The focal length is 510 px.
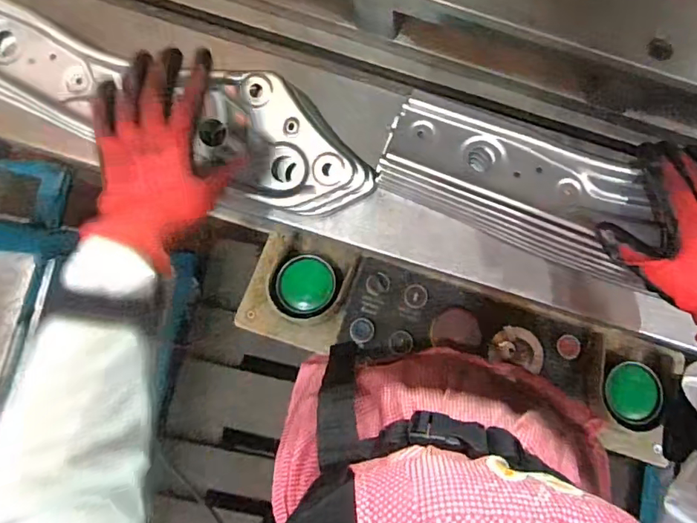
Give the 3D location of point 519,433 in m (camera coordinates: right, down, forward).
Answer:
(0.138, 0.137, 0.406)

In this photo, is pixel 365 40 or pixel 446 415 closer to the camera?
pixel 446 415

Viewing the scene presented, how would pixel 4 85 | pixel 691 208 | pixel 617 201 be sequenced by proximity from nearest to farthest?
pixel 691 208, pixel 617 201, pixel 4 85

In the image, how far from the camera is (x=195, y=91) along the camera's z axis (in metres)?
0.417

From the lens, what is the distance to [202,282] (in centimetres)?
146.4

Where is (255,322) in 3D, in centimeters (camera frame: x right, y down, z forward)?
(-10.9, 7.2, 65.6)

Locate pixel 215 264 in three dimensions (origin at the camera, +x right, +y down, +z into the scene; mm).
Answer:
(-351, 1, 1452)

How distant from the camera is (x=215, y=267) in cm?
145.4

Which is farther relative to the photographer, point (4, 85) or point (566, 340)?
point (566, 340)

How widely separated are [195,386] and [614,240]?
130.2 cm

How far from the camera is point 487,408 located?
1.403ft

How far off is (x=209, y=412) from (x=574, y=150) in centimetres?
126.4

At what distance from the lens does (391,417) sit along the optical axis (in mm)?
431

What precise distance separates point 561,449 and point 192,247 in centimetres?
119.5

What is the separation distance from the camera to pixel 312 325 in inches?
25.84

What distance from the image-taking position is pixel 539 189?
17.21 inches

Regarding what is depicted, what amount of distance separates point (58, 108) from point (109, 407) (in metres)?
0.313

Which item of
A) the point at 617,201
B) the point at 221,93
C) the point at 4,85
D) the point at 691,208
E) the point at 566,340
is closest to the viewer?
the point at 691,208

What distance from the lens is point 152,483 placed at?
4.594ft

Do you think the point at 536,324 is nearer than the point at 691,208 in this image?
No

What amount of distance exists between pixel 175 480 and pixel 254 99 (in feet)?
4.108

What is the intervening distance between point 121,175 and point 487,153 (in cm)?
30.2

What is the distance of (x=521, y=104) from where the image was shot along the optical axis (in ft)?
1.650
